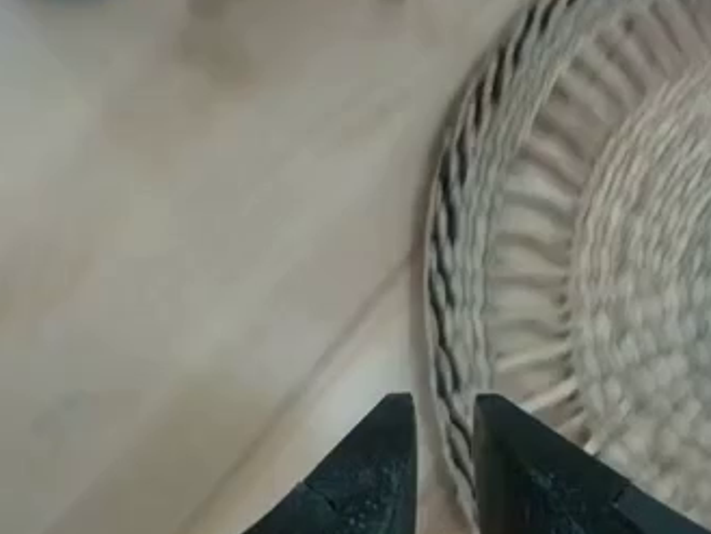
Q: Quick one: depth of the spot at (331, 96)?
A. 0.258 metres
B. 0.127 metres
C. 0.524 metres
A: A
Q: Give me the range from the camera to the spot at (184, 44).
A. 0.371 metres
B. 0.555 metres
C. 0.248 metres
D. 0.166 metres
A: C
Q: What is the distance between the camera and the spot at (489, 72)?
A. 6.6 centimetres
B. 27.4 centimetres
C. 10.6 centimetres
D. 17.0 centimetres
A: B
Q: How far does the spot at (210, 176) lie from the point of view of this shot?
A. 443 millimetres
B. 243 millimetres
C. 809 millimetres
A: B
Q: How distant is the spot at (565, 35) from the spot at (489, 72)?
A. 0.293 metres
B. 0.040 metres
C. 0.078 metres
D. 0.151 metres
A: B
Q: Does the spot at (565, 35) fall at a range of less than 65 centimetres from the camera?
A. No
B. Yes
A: B
